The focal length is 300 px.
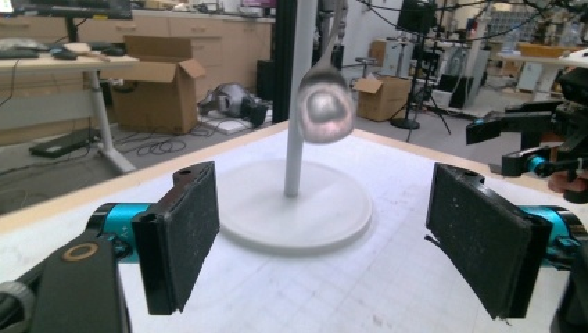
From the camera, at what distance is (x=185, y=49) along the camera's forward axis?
2.233m

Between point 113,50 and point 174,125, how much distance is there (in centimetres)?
84.0

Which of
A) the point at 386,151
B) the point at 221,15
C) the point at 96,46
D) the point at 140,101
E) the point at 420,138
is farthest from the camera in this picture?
the point at 221,15

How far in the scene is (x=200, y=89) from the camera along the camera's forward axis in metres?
2.870

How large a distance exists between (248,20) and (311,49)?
3.201 meters

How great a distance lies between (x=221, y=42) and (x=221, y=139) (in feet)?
4.058

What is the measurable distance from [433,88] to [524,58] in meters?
0.961

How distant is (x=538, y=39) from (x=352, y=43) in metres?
2.213

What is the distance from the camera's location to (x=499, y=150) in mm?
2421

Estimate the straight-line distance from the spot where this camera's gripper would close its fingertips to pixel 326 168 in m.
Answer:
0.349

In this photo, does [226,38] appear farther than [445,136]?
Yes

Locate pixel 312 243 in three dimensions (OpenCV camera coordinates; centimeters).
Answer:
(2.0, 7.9, 30.2)

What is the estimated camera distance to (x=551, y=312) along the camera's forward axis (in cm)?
25.9

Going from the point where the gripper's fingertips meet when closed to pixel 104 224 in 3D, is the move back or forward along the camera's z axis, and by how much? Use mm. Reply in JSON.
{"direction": "back", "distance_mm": 39}

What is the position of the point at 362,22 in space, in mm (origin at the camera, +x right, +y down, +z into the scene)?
(1030, -2097, 4407)

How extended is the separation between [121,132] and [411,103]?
2.706 meters

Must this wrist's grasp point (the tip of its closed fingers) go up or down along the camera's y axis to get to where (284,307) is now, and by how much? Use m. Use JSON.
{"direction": "down", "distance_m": 0.110}

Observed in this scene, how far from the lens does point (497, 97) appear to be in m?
3.943

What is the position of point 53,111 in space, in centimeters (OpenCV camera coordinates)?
(-125.5, -28.0, 156.0)

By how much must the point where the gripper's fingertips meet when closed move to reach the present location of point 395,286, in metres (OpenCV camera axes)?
(0.084, 0.104, 0.161)

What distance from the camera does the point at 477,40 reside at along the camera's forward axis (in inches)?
128.23

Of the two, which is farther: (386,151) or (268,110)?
(268,110)

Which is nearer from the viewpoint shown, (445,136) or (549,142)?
(549,142)

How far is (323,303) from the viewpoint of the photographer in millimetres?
253

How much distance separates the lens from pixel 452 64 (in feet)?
11.365

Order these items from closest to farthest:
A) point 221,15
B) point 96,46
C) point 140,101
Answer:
point 96,46
point 140,101
point 221,15

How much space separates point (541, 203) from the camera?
43.6 cm
